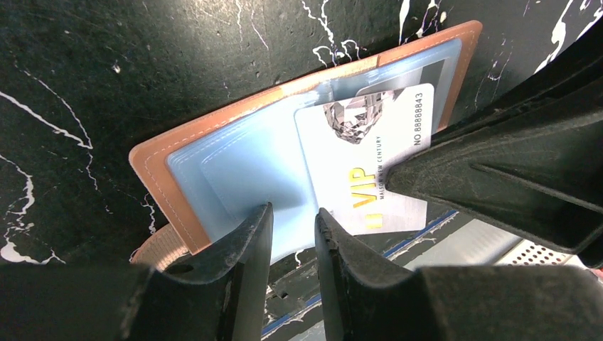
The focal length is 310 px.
The distance from the fingertips to the white card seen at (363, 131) is 5.1 centimeters.
